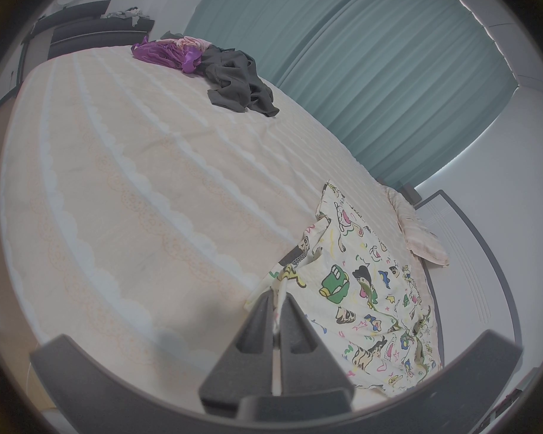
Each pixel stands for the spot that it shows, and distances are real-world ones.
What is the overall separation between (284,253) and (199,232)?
0.096 metres

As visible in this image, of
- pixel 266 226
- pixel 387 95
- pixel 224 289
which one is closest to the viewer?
pixel 224 289

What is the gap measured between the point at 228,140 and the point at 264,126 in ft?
0.498

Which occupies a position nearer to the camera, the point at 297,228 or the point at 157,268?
the point at 157,268

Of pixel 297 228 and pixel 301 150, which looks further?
pixel 301 150

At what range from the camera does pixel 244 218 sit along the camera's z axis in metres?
0.170

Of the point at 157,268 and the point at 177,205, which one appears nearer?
the point at 157,268

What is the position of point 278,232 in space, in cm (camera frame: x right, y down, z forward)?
(0.8, 1.9, 18.7)

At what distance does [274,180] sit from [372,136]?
149.8cm

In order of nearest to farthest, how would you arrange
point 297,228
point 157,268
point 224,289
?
point 157,268 < point 224,289 < point 297,228

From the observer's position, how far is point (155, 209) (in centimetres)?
11.6

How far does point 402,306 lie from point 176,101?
650 mm

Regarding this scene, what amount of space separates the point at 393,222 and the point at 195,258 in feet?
2.970

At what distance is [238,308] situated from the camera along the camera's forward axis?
0.115 m

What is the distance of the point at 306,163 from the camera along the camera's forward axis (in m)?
0.362

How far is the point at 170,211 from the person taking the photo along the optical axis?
0.406 ft

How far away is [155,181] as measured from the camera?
128mm

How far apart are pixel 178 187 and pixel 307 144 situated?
0.439m

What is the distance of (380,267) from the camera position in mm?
297

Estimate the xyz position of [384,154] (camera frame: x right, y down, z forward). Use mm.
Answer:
(1104, -610, 1222)

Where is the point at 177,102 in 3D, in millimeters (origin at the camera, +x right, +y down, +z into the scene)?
(-172, -208, 213)

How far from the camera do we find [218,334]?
0.094 metres

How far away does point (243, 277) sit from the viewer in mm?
133
